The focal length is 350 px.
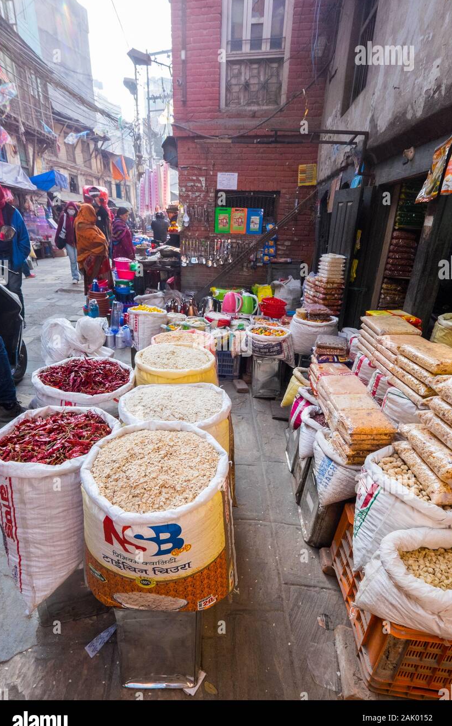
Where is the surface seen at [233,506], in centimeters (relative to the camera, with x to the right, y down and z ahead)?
(6, 126, 304)

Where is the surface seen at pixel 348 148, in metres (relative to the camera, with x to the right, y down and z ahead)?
(1.91, -3.35, 5.52)

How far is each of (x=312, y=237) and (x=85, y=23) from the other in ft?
103

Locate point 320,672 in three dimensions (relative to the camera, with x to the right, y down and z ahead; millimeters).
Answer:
(524, 1718, 1918)

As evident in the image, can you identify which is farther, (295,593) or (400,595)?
(295,593)

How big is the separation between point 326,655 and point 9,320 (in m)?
4.68

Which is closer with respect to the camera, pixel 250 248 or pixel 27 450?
pixel 27 450

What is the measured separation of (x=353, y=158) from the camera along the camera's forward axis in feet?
17.0

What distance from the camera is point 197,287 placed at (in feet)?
29.0

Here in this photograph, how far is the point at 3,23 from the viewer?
45.7 feet

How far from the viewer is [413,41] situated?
3419 millimetres

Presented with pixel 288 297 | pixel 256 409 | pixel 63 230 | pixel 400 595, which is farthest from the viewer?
pixel 63 230

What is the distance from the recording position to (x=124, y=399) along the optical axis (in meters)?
2.41

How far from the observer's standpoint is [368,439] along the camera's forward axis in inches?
87.8

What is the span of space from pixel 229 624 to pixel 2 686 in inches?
49.1

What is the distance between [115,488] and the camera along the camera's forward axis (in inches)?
63.6

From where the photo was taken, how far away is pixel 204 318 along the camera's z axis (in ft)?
19.1

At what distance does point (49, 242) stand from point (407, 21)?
57.9 feet

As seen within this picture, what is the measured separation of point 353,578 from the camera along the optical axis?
6.90 ft

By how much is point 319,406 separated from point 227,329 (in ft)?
9.11

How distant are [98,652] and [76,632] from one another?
0.64 feet

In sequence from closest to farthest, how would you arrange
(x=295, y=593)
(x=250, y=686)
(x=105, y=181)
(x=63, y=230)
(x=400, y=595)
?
(x=400, y=595), (x=250, y=686), (x=295, y=593), (x=63, y=230), (x=105, y=181)

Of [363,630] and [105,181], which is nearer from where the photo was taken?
[363,630]
